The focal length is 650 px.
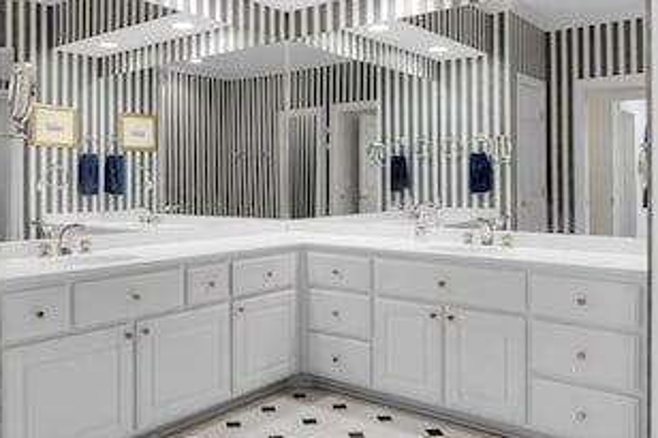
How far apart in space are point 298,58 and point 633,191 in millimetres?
2163

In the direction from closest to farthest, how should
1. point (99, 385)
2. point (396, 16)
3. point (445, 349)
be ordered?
point (99, 385)
point (445, 349)
point (396, 16)

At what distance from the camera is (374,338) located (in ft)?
11.5

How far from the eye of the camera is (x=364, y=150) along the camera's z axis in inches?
164

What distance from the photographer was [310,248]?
374 centimetres

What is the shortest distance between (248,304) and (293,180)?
1.12 meters

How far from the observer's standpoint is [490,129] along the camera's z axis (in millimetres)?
3732

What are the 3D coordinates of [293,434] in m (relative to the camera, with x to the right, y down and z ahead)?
(-0.18, 1.01, 3.13)

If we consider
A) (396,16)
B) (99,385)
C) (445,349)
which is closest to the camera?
(99,385)

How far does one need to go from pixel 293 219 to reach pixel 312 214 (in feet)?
0.43

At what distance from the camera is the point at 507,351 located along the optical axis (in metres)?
3.08

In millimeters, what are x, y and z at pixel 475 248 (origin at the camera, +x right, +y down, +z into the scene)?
(744, 146, 3503)

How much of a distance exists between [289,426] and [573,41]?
7.89 ft

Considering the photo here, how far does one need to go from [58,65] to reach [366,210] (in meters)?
2.05

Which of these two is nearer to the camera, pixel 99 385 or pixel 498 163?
pixel 99 385

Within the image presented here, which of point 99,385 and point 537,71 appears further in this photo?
point 537,71

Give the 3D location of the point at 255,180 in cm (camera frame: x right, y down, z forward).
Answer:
(-49, -26, 420)

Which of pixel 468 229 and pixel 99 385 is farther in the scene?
pixel 468 229

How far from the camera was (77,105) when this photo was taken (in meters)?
3.22

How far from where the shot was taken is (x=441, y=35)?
3.89 meters

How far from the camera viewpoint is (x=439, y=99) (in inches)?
154

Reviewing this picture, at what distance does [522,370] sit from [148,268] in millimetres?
1729

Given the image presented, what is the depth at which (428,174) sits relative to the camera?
156 inches
